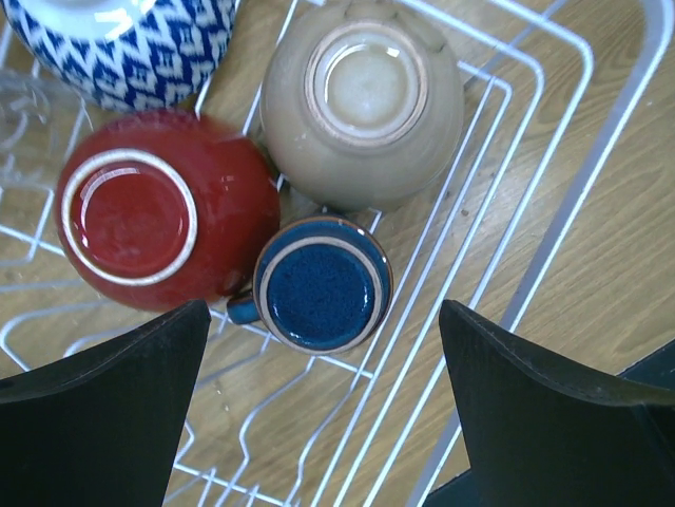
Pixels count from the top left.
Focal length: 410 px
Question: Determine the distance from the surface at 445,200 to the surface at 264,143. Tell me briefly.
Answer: About 122 millimetres.

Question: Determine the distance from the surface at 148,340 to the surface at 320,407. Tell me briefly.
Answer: About 209 millimetres.

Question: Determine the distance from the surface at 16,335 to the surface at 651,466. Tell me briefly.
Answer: About 343 millimetres.

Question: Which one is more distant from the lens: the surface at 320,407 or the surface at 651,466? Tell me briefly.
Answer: Farther: the surface at 320,407

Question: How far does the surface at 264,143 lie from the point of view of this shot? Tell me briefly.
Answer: Somewhere near 259 millimetres.

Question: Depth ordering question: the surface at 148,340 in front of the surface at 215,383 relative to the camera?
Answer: yes

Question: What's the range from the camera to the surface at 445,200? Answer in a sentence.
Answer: The depth is 270 millimetres.

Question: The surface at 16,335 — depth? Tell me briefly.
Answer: 276 millimetres from the camera.

